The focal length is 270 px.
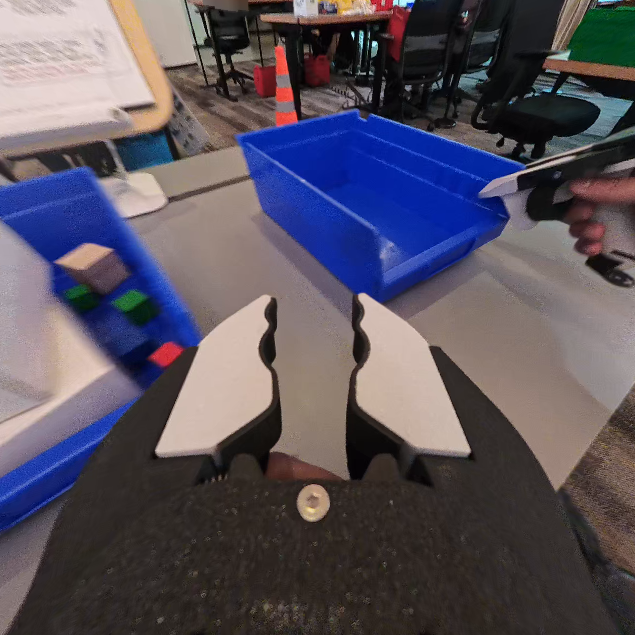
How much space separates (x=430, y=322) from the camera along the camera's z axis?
28.0 centimetres

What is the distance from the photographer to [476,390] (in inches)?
2.99

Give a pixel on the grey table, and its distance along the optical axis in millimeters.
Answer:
(212, 261), 351 millimeters

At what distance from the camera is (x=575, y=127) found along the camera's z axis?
1409 millimetres

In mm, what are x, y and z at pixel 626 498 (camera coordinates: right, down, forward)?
(856, 500, 737)

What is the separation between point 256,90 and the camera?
3.703 m

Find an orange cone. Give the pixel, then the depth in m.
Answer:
(284,89), 1.593 m

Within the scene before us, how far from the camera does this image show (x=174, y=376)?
0.080 metres

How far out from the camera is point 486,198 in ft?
1.039

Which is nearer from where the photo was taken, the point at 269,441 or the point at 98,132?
the point at 269,441

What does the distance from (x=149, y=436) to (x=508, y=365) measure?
28.4 centimetres

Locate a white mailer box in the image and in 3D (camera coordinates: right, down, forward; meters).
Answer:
(30, 347), at (-0.190, 0.020, 0.177)

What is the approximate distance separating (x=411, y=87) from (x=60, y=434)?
161.19 inches

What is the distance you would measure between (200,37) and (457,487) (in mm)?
6203

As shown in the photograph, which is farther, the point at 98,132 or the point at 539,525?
the point at 98,132

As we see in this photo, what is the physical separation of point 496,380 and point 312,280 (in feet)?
0.696

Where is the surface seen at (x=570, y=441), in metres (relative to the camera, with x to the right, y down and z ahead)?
(0.194, 0.095, 0.204)

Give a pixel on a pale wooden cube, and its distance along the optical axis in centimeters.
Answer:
(94, 266), 28.9 centimeters

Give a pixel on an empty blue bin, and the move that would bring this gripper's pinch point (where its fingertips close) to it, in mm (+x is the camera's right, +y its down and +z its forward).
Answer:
(374, 203), offset (95, -178, 294)

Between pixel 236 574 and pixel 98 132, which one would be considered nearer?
pixel 236 574

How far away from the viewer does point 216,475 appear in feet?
0.211

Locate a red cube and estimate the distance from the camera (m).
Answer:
(164,354), 0.234 m

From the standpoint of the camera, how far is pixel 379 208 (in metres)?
0.428
